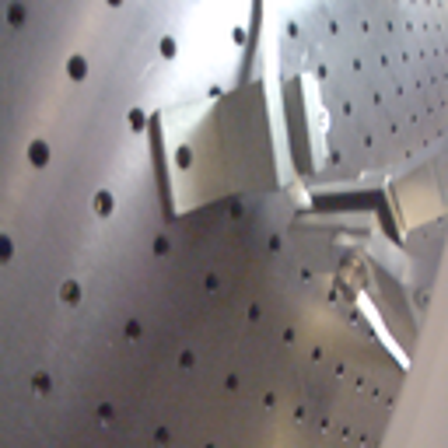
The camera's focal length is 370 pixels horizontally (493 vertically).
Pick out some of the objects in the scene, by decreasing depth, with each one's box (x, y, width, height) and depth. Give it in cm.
silver metal bracket: [154, 74, 175, 143]; 12.7 cm
metal plate: [0, 0, 448, 448]; 12.2 cm

